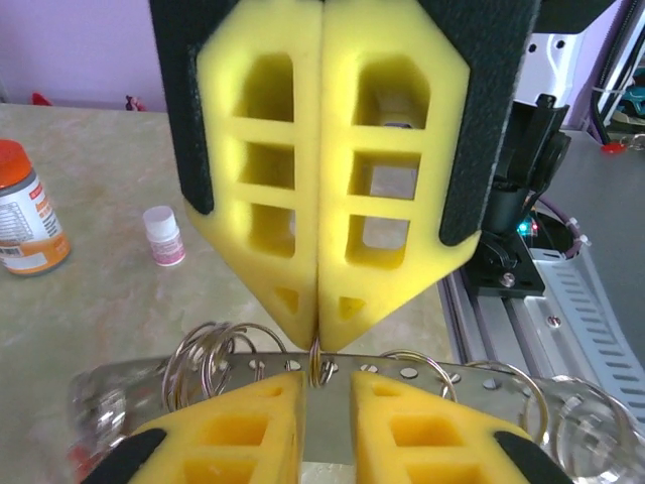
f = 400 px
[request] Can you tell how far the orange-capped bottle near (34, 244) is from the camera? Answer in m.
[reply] 0.335 meters.
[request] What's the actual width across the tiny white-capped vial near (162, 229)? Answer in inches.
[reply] 1.0 inches.
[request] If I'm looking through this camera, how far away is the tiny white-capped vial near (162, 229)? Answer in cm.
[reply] 34.6 centimeters.
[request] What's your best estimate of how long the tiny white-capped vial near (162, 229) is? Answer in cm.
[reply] 5.5 centimeters.
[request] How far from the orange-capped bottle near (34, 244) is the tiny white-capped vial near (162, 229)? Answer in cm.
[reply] 10.7 centimeters.
